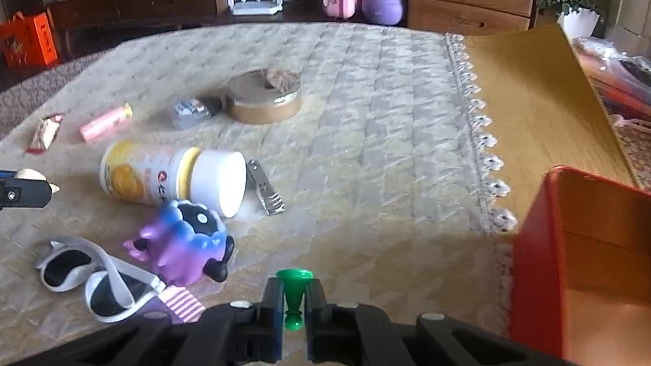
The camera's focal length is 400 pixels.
[request] If the two objects were slid sideways until they lined up along the camera's line of sight, which would block the other from view, the purple toy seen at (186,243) or the green pawn?
[reply] The green pawn.
[request] Which horizontal direction in the image must a gripper holding the purple toy go to deliver it to the green pawn, left or right?
[reply] Right.
[request] If you numbered the green pawn and the purple toy from left to right, which would get number 1: the purple toy or the green pawn?
[reply] The purple toy.
